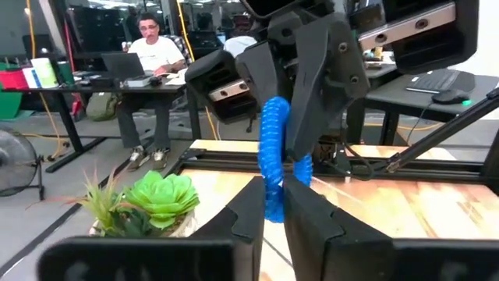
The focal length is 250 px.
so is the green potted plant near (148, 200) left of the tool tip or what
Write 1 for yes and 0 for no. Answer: 1
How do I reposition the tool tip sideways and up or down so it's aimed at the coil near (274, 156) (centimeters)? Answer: Roughly 0.0 cm left and 1.1 cm up.
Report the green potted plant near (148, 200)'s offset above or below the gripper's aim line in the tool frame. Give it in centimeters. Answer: Offset is 11.4 cm down.
